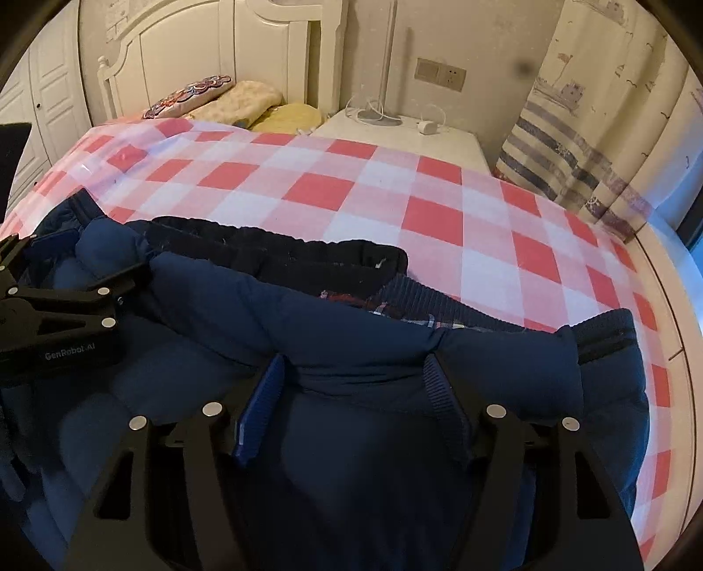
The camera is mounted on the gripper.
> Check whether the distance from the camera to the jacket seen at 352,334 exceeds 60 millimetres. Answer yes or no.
yes
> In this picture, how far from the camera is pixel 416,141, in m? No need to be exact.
Close to 0.69 metres.
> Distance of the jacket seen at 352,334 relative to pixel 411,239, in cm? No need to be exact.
13 centimetres or so.
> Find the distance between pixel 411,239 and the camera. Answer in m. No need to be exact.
0.22 metres from the camera.
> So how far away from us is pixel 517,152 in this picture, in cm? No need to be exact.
57 centimetres, roughly.
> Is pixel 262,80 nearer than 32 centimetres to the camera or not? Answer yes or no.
no
